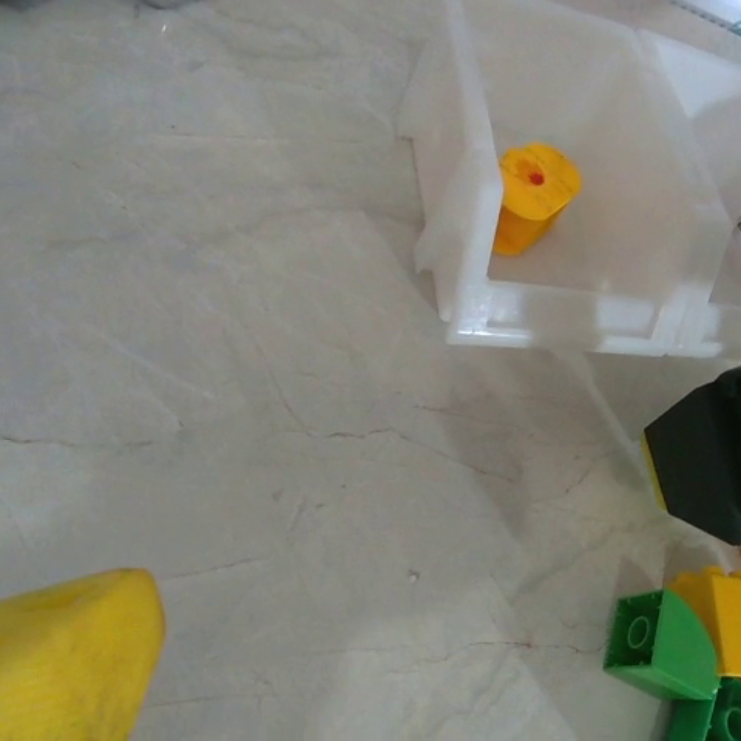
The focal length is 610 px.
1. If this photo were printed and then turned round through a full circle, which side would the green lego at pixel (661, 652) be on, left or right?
Right
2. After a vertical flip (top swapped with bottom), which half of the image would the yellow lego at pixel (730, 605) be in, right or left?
Right
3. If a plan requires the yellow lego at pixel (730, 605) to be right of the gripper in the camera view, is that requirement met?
Yes
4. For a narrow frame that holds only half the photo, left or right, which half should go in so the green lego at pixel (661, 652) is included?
Right
